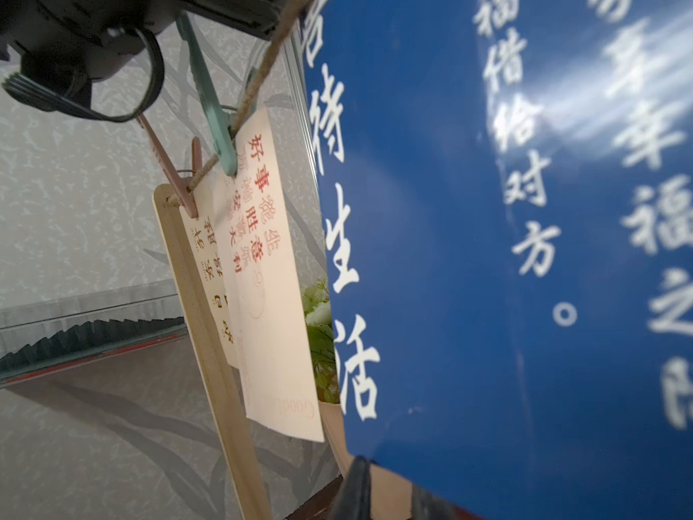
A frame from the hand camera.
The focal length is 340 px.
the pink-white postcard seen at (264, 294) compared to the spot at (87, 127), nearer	pink-white postcard seen at (264, 294)
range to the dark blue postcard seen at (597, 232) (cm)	5.1
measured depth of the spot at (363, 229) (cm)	10.2
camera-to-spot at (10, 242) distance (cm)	48.4
